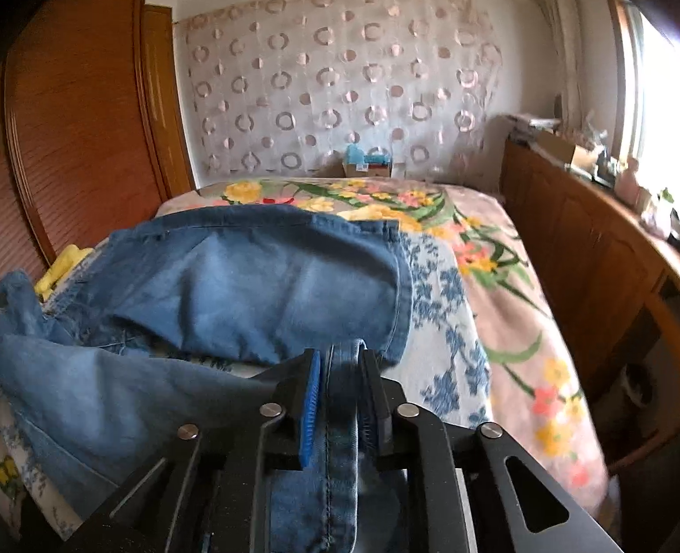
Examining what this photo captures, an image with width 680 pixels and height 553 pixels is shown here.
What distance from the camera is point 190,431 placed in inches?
2.45

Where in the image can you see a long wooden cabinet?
(584, 262)

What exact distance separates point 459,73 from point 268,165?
1.547m

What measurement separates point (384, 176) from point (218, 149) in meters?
1.347

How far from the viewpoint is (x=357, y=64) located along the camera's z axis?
1451 millimetres

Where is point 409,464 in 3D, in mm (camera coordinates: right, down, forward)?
(19, 50, 60)

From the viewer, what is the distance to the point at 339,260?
0.914 feet

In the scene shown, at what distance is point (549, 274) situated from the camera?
115.5 cm

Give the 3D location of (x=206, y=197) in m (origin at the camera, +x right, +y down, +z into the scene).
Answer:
(-0.607, -0.367, 1.136)

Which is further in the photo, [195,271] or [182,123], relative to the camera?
[182,123]

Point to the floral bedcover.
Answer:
[495, 275]

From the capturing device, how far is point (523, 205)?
4.691ft

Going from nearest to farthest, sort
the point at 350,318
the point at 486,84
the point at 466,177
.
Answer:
the point at 350,318, the point at 486,84, the point at 466,177

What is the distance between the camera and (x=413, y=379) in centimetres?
18.5

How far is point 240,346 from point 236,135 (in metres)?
2.140

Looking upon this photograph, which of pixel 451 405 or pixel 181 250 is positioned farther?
pixel 181 250

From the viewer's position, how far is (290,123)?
1.767 metres

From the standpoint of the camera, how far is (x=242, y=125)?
70.71 inches

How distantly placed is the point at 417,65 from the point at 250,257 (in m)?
1.843

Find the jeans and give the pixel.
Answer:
(251, 289)
